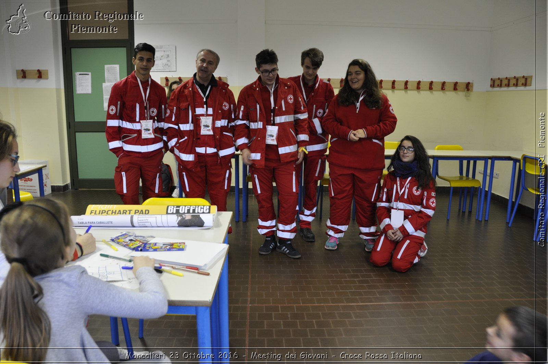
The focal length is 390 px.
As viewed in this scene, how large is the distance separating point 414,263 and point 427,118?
10.9 feet

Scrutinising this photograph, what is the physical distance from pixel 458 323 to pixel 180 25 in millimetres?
5021

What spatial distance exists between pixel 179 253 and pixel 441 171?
550cm

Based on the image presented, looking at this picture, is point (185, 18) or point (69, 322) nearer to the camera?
point (69, 322)

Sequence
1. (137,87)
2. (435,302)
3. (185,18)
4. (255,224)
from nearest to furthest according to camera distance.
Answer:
(435,302) < (137,87) < (255,224) < (185,18)

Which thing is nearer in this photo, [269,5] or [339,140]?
[339,140]

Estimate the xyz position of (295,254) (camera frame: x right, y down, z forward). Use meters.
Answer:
(0.19, 0.65, 3.49)

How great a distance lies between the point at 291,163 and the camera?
11.3 feet

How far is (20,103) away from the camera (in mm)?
5672

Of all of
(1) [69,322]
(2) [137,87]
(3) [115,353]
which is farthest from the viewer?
(2) [137,87]

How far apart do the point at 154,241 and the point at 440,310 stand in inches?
77.1

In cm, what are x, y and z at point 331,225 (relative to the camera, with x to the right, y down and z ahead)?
(53, 41, 369)

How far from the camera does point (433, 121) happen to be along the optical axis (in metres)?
6.04

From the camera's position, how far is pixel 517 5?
5.26 meters

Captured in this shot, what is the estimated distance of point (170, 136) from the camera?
3.41m

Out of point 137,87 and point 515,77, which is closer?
point 137,87

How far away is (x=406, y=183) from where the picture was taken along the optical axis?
3287mm

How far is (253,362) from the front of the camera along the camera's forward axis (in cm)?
210

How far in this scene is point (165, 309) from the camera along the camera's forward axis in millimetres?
1193

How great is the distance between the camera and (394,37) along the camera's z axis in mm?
5742

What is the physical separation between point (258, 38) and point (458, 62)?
3.00m

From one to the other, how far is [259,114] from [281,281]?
4.53ft

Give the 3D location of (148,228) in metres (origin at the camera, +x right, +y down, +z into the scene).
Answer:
(-0.61, 0.22, 1.91)
